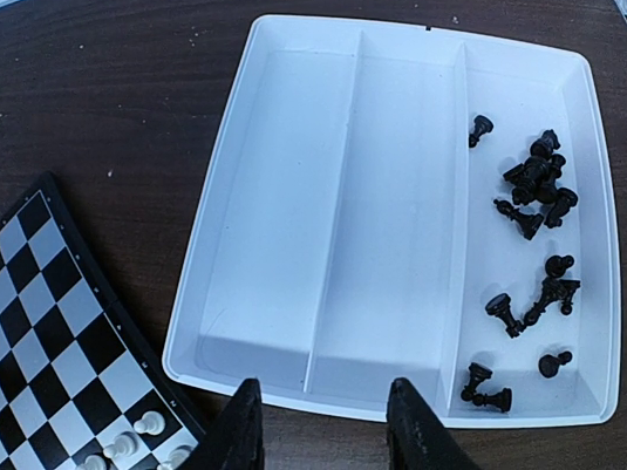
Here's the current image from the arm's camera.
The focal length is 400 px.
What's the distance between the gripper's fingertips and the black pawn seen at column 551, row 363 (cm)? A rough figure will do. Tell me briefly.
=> It's 19 cm.
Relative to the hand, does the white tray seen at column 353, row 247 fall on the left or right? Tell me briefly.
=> Confirmed: right.
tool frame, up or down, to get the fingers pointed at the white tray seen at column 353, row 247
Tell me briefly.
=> Shift down.
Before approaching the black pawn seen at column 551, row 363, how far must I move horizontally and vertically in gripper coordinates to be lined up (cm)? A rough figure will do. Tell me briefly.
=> Shift 14 cm to the right and 10 cm down.
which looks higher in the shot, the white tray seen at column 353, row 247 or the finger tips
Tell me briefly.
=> The white tray seen at column 353, row 247 is higher in the shot.
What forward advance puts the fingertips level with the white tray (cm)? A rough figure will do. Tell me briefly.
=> That'd be 16 cm.
